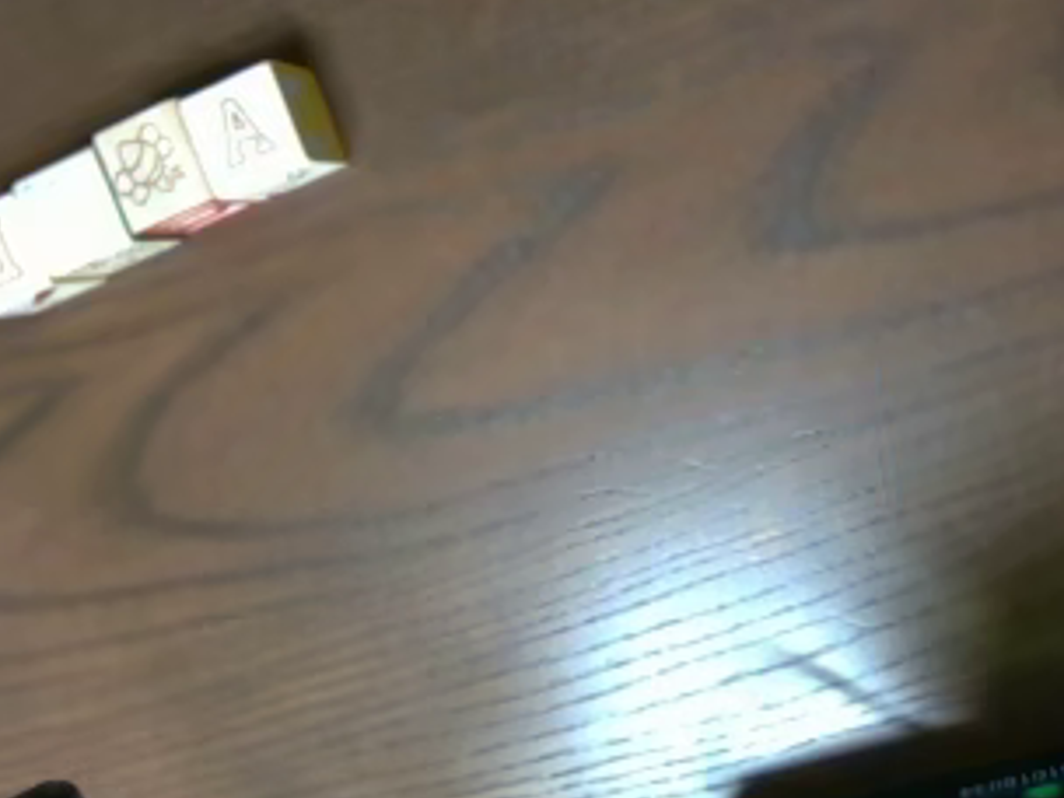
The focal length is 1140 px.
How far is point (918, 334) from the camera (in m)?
0.323
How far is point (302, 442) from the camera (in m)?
0.364
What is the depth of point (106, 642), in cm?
39.0
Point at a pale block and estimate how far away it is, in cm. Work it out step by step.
Pixel: (85, 243)
Edges: (59, 161), (114, 271)
Span in the image = sqrt((114 - 59)**2 + (271 - 161)**2) = 123 px
True span ~ 3.4 cm
Distance = focal length * true span / span in the image = 1140 * 3.4 / 123 = 31.5 cm
